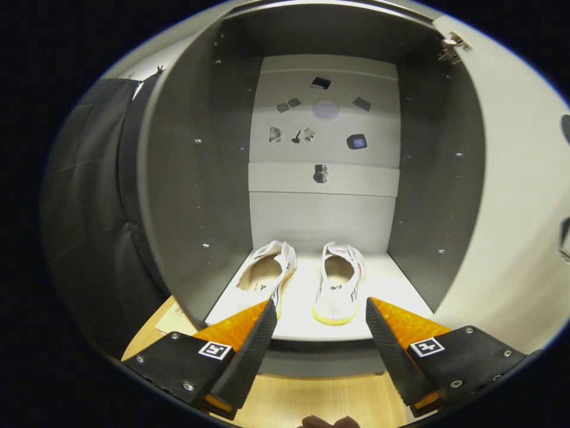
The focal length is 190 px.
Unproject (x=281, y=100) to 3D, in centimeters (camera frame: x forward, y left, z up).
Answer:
(37.9, 2.1, 29.8)

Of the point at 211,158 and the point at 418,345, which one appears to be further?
the point at 211,158

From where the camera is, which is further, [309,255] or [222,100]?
[309,255]

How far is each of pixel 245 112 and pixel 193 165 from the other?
0.214m

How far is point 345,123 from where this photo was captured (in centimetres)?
37.3

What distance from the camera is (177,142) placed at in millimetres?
185

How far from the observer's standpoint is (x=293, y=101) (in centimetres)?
37.7

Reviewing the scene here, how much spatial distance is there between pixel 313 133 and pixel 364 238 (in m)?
0.304

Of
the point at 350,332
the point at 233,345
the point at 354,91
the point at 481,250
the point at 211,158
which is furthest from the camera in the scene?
the point at 354,91

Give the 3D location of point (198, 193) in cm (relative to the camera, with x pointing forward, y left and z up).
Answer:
(24.8, 12.0, 3.3)

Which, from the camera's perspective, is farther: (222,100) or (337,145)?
(337,145)

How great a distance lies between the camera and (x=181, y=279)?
0.207m

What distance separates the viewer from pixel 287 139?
40.1 centimetres

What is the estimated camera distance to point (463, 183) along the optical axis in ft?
0.541

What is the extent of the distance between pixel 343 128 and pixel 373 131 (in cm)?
6.9

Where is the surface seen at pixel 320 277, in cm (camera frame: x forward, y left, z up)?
(35.3, -6.6, -14.0)

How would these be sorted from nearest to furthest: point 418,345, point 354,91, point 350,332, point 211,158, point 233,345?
point 418,345
point 233,345
point 350,332
point 211,158
point 354,91

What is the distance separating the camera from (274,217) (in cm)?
45.1

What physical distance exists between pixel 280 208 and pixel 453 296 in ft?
1.266

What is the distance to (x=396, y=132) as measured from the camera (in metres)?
0.354

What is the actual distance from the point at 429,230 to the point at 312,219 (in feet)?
0.837

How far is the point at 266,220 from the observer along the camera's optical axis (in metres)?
0.457

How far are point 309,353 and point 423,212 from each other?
1.073 ft
